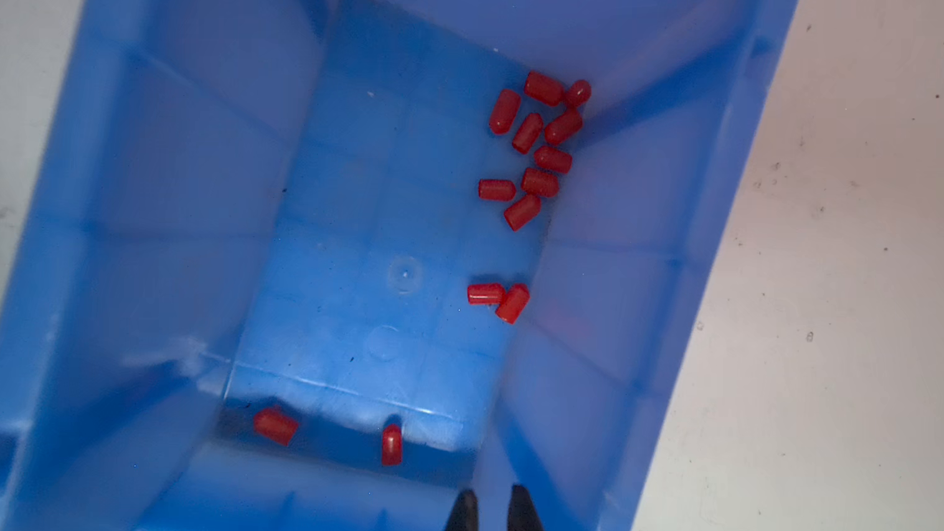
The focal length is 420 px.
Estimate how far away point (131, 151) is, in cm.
9.7
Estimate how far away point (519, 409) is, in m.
0.190
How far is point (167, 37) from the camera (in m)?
0.097
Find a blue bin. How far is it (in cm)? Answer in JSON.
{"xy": [262, 234], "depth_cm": 18.4}
